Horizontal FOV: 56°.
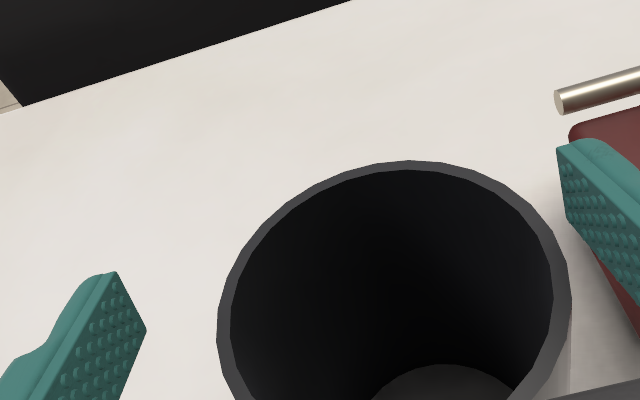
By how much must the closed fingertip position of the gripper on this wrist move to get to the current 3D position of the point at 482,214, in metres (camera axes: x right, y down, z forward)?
(0.045, -0.007, 0.032)

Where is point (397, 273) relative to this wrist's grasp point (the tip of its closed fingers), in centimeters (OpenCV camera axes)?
(2.5, 1.6, 7.5)

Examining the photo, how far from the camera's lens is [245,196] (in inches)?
15.54

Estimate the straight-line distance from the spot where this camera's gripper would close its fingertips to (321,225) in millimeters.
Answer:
48

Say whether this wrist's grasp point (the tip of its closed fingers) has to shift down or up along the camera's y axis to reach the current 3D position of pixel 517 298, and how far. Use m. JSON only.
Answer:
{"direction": "down", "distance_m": 0.021}

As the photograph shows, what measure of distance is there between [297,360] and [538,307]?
84 mm

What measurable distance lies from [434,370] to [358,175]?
125 millimetres

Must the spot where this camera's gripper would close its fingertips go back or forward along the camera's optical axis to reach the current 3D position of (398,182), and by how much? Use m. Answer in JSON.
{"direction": "forward", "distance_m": 0.040}

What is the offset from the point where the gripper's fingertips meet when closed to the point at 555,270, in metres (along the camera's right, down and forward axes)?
(0.054, 0.006, -0.002)

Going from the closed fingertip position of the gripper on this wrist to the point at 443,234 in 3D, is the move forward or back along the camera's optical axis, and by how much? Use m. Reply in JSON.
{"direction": "forward", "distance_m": 0.053}

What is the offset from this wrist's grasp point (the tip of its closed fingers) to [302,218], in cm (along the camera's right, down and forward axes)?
(-1.0, -0.5, 4.2)

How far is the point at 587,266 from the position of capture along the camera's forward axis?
293 millimetres

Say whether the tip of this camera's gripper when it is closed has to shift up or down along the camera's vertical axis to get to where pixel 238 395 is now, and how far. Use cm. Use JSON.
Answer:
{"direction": "down", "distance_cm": 3.8}

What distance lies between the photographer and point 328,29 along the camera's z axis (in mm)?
499

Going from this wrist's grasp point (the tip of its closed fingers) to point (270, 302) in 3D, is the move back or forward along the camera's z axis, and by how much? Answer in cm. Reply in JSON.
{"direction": "forward", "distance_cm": 4.2}

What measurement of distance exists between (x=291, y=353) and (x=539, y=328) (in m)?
0.082

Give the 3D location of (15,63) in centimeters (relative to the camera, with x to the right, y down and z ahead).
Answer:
(-32.1, -14.4, 64.0)

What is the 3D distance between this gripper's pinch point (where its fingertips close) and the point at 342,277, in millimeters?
70

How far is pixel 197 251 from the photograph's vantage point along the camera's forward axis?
37.4 cm

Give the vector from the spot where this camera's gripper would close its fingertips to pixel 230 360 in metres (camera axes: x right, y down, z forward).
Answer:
(-0.028, 0.031, 0.008)
